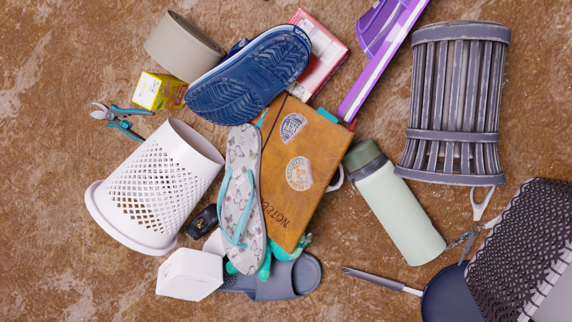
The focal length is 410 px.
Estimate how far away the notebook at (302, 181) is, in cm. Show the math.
Edges: (328, 119), (267, 236)
True span across the line of sight ≈ 22.6 cm
Span in the image = √((328 - 267)² + (236 - 119)²) = 132 px
Depth = focal length · true span / span in the image = 410 · 22.6 / 132 = 70.2 cm
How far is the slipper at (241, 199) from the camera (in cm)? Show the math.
Edges: (236, 126), (244, 274)
True span across the line of sight ≈ 26.1 cm
Span in the image = √((244 - 236)² + (274 - 126)²) = 148 px
Depth = focal length · true span / span in the image = 410 · 26.1 / 148 = 72.3 cm
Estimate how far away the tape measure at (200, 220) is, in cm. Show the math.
Edges: (186, 233), (216, 206)
True span across the line of sight ≈ 8.1 cm
Span in the image = √((216 - 186)² + (233 - 206)²) = 40 px
Depth = focal length · true span / span in the image = 410 · 8.1 / 40 = 83.0 cm
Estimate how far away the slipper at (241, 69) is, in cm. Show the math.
Edges: (202, 118), (301, 28)
True span across the line of sight ≈ 22.1 cm
Span in the image = √((301 - 202)² + (118 - 28)²) = 134 px
Depth = focal length · true span / span in the image = 410 · 22.1 / 134 = 67.6 cm
